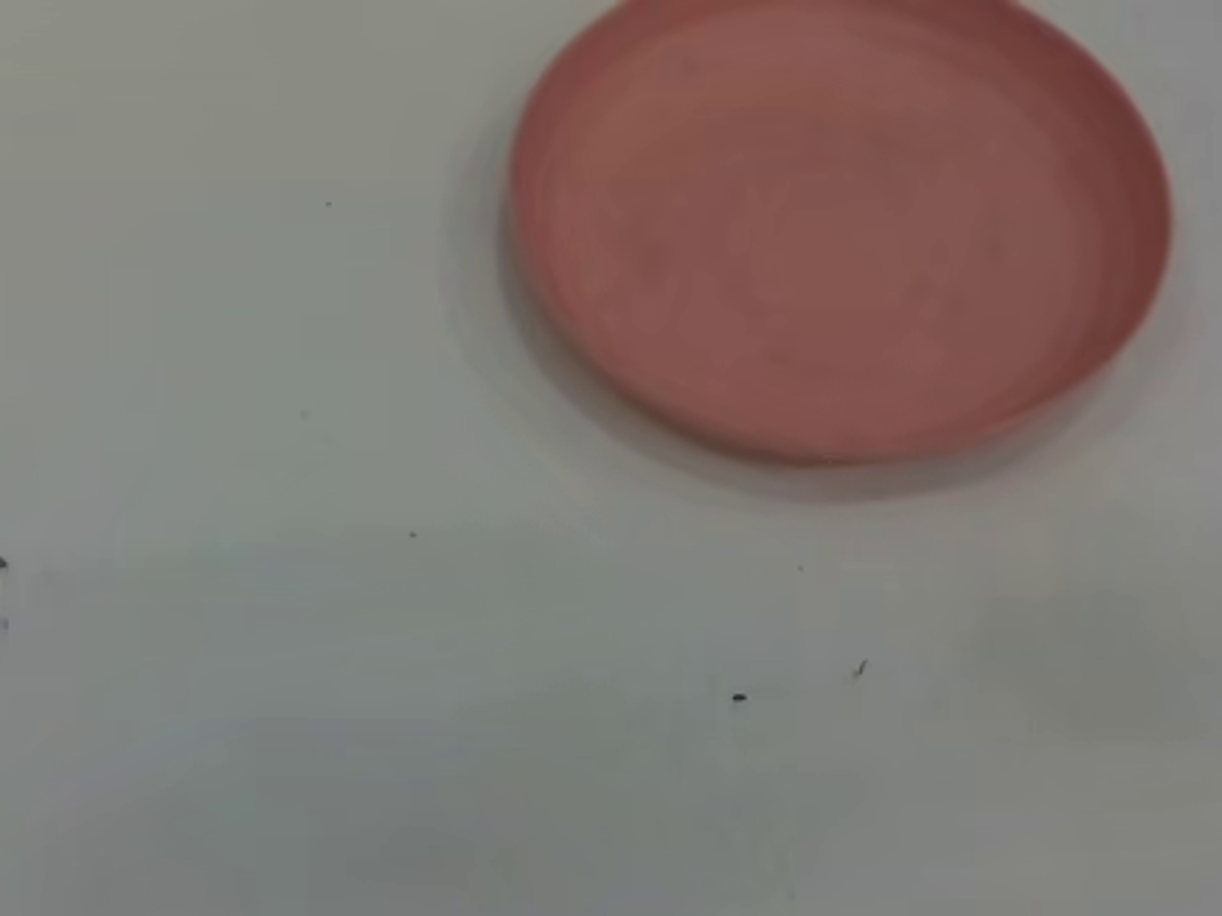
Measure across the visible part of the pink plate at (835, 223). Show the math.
Real size ≈ 19.7 cm
Opposite edges: (509, 233), (1172, 233)
Apparent size = 1172 - 509 = 663 px
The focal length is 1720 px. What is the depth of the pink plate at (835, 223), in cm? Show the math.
Depth = focal length × real size / apparent size = 1720 × 19.7 / 663 = 51.1 cm
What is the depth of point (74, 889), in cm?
44.1
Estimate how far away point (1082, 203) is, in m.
0.533
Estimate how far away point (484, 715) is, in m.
0.463
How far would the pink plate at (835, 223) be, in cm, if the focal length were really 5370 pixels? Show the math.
Depth = focal length × real size / apparent size = 5370 × 19.7 / 663 = 159.6 cm
